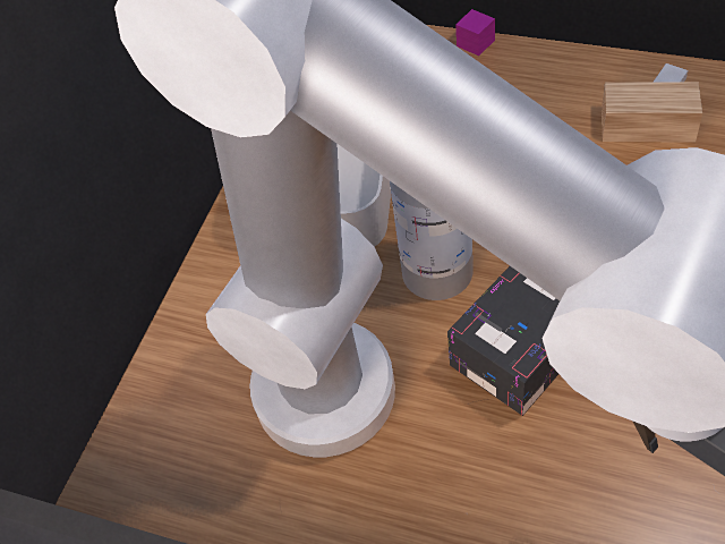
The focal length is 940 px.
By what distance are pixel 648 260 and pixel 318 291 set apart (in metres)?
0.31

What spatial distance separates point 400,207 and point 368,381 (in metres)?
0.17

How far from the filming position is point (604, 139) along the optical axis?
1080 mm

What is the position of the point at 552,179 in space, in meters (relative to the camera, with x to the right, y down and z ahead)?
(0.097, -0.047, 0.478)

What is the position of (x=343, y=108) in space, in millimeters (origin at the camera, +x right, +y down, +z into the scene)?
(-10, -86, 491)

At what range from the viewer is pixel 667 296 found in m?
0.45

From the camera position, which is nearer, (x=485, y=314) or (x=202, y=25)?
(x=202, y=25)

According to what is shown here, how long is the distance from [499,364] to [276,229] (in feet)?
0.99

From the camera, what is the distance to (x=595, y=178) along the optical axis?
481mm

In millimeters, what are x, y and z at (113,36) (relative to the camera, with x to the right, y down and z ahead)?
(-332, -314, 1253)

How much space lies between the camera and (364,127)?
1.616 ft

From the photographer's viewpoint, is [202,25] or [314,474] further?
[314,474]

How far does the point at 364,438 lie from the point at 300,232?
29.8 cm

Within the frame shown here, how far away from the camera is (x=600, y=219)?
1.563 ft

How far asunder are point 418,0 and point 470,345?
841 millimetres

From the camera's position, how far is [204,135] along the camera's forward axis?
1.56 metres

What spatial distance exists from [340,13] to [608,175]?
162mm

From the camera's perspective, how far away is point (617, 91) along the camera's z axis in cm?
106.3

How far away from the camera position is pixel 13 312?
1.16 meters

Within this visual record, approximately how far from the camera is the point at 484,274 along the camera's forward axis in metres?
0.99
